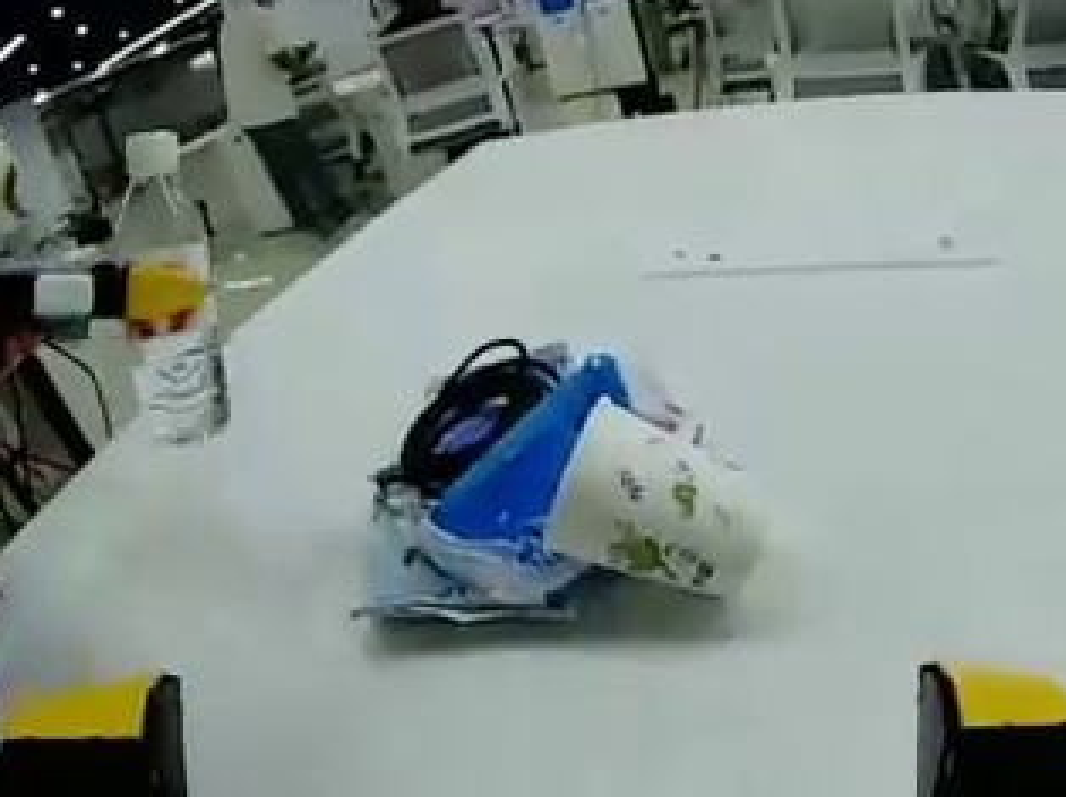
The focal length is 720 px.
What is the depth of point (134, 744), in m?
0.076
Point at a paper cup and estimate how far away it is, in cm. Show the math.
Location: (660, 510)
Edge pixels: (569, 470), (761, 547)
Span in pixels = √((761 - 569)² + (547 - 470)²) = 207 px
Physical span ≈ 8.2 cm
Distance = focal length × physical span / span in pixels = 720 × 8.2 / 207 = 28.5 cm
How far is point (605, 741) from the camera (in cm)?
24.6
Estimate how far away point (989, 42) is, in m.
1.935
